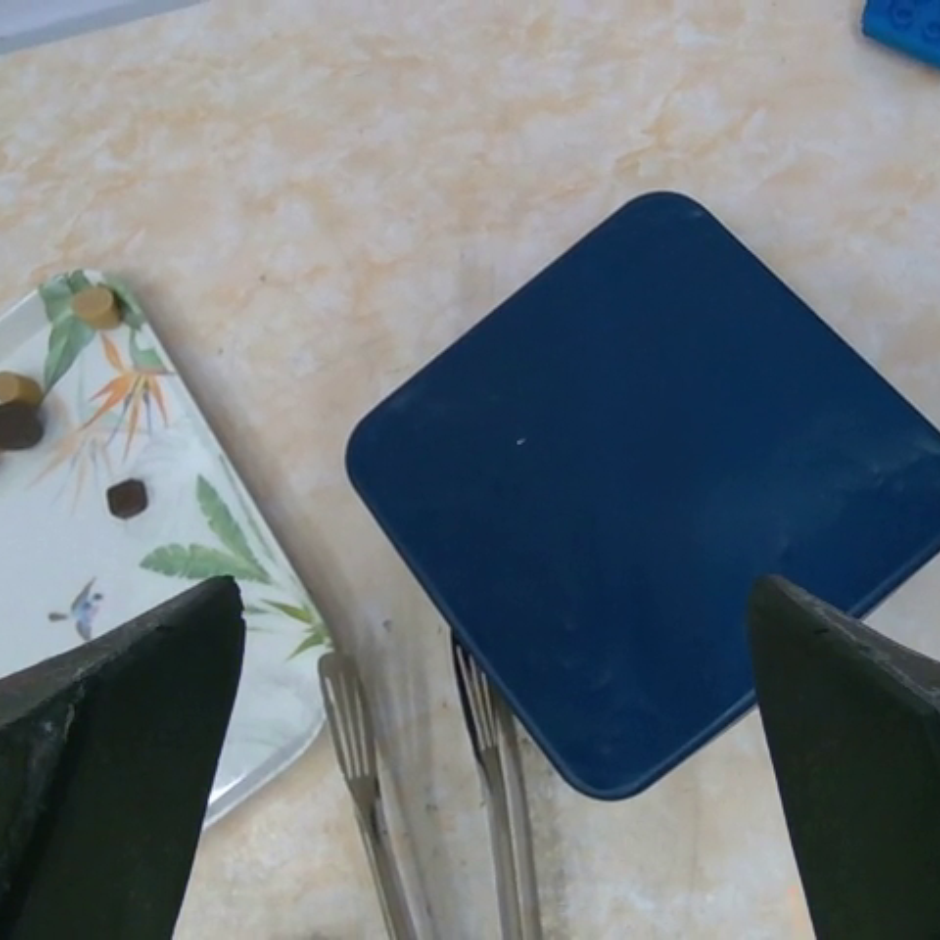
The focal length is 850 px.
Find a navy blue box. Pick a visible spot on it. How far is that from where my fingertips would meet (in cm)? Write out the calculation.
Where the fingertips would meet: pixel (494, 593), depth ≈ 14.9 cm
Navy blue box: pixel (666, 470), depth ≈ 32.0 cm
Ahead = object depth - fingertip depth = 32.0 - 14.9 = 17.1 cm
Right of the fingertips ≈ 6.0 cm
Down from the fingertips ≈ -2.2 cm
Total distance = √(ahead² + right² + down²) = √(17.1² + 6.0² + (-2.2)²) = 18.3 cm
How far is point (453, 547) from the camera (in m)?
0.329
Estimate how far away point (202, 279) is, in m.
0.473
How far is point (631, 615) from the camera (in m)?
0.308
